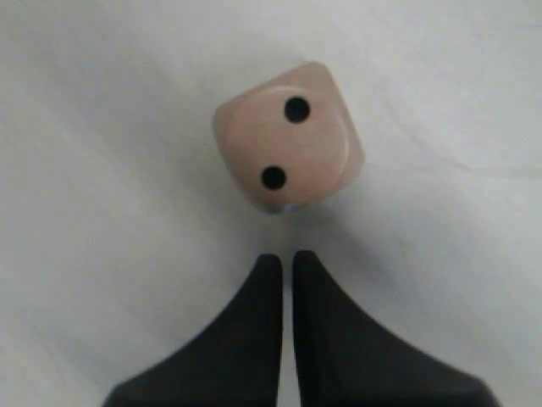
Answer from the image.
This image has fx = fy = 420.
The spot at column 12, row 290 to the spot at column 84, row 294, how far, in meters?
0.023 meters
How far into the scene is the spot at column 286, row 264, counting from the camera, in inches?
5.1 inches
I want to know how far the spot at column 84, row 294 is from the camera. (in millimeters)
134 millimeters
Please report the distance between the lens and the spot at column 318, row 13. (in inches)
4.3 inches
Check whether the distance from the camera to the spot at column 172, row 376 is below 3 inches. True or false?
true
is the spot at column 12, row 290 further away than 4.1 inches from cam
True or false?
true
